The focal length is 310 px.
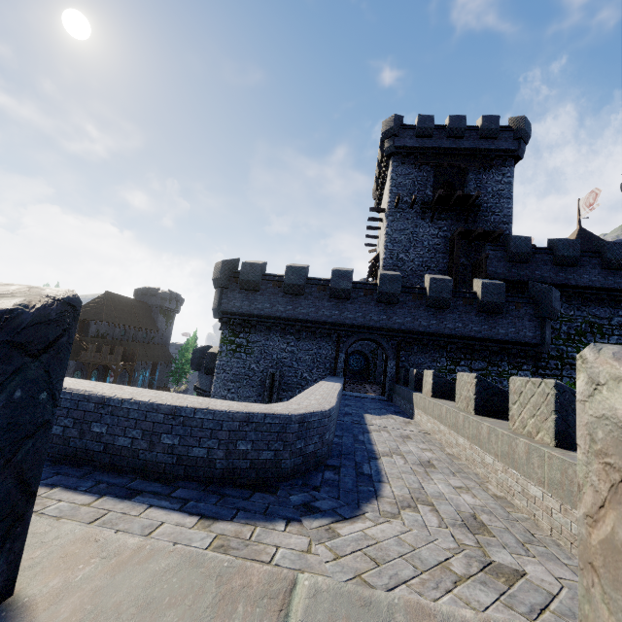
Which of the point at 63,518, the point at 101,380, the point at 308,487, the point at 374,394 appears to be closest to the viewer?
the point at 63,518

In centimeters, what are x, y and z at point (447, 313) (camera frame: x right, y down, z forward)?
(836, 15, 1905)

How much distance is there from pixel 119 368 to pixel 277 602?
1903 inches

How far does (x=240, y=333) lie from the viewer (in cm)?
2086

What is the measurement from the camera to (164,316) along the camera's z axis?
67438mm

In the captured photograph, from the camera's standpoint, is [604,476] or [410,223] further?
[410,223]

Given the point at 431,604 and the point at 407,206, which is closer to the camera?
the point at 431,604

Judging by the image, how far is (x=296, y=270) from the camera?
65.9 ft

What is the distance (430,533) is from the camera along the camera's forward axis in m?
3.79

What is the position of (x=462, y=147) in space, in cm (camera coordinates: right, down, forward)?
(1238, -1342, 2548)

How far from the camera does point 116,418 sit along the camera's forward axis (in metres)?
4.59

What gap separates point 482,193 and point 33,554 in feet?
98.9

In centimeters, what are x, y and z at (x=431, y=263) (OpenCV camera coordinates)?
(962, -375, 2472)

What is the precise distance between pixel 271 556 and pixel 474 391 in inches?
252

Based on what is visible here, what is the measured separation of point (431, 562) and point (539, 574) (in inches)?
44.8

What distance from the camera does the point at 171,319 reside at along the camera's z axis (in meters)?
70.1

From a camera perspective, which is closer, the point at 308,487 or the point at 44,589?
the point at 44,589

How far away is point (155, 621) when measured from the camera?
3.13 feet

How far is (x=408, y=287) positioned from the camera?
19609mm

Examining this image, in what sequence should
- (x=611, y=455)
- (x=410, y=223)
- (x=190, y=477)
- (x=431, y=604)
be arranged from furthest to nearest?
1. (x=410, y=223)
2. (x=190, y=477)
3. (x=431, y=604)
4. (x=611, y=455)

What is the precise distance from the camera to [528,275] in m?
21.5

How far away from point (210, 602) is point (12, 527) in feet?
2.20

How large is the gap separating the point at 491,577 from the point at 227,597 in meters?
3.29
